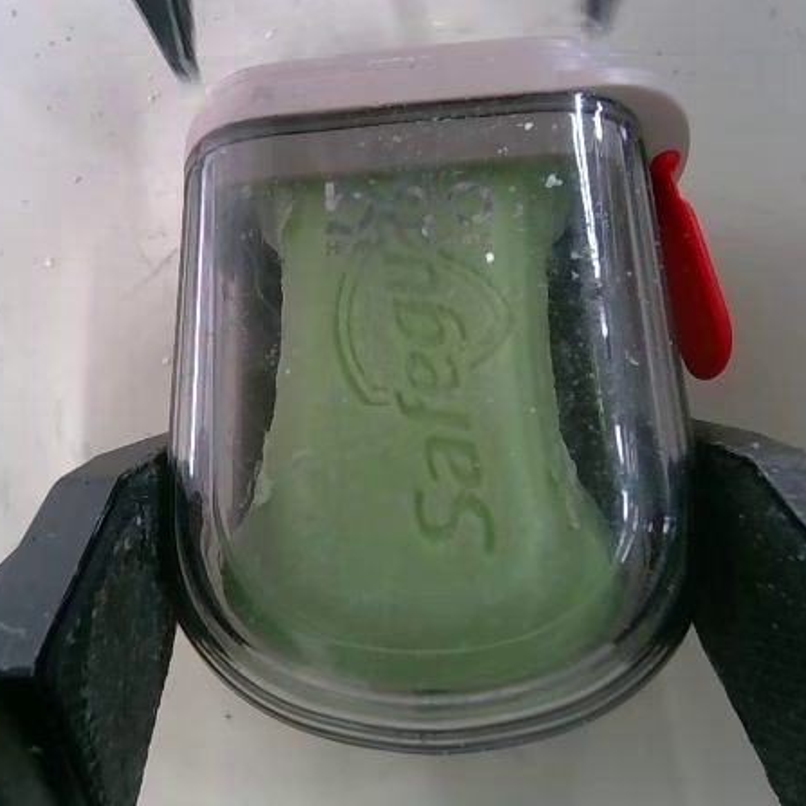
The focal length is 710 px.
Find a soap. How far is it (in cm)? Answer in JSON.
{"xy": [419, 543], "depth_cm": 7.7}
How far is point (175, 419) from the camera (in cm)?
9.0
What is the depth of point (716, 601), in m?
0.081
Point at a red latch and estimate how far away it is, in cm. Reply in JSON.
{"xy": [704, 329], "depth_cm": 8.7}
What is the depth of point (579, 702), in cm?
7.5
